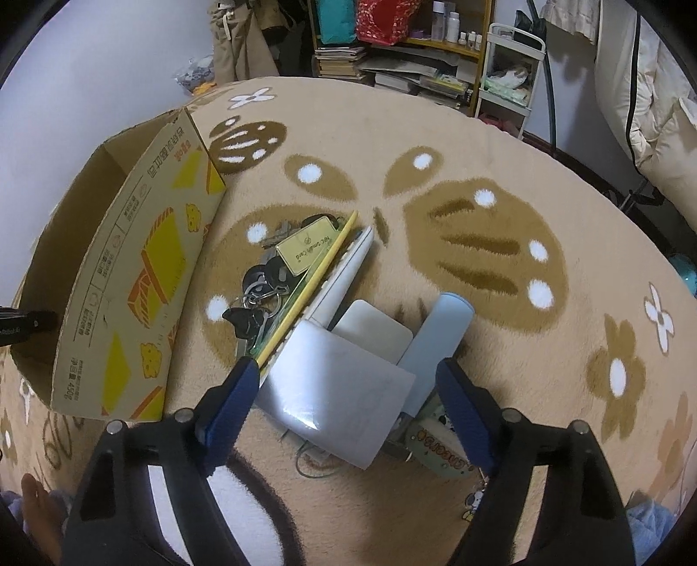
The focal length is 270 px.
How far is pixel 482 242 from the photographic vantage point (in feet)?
0.673

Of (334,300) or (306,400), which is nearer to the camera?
(306,400)

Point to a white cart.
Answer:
(510, 74)

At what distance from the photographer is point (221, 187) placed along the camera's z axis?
0.244 meters

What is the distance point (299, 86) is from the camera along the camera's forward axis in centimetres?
37.5

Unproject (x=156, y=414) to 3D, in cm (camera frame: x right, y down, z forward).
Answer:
(-14.9, 9.7, 15.3)

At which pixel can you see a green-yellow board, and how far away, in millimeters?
(305, 288), 155 millimeters

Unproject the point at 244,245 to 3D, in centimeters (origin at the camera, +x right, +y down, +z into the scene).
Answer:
(-9.0, -3.9, 22.3)

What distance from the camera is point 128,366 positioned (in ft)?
0.427

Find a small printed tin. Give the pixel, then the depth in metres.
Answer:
(440, 449), 0.126 metres

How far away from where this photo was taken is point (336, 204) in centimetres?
23.5

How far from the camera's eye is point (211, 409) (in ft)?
0.231

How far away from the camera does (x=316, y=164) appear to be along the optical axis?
25.9 cm

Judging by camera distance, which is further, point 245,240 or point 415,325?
point 245,240

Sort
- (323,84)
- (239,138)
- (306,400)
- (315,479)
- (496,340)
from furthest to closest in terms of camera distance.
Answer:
(323,84) → (239,138) → (496,340) → (315,479) → (306,400)

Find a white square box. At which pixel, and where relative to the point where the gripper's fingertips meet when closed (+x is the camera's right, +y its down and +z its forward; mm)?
(336,392), offset (-6, 9, -18)

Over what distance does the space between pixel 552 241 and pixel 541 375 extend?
130 mm

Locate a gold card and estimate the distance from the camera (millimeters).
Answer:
(309,250), 209 millimeters

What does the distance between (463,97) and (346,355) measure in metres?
1.075

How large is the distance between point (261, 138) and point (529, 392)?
382 mm

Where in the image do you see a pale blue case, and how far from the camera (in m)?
(440, 335), 0.158 m

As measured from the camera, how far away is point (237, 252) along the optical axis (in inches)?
8.67

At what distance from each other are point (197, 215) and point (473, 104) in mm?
994
